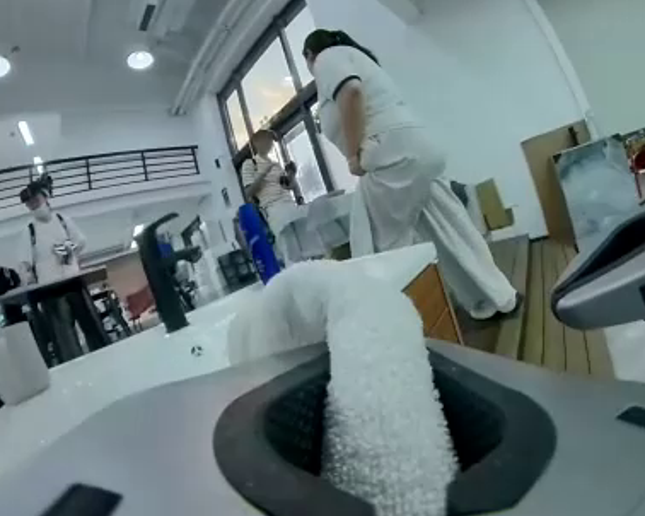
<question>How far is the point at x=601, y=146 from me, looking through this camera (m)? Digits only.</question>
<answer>1.030</answer>
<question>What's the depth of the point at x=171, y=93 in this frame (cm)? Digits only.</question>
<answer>604.6</answer>
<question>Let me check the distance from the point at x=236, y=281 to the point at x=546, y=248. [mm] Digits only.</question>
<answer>6663</answer>
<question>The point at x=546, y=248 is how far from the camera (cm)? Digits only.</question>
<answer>169.0</answer>
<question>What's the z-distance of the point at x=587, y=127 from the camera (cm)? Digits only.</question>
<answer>132.0</answer>
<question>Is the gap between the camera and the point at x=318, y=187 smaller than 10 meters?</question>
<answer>yes</answer>
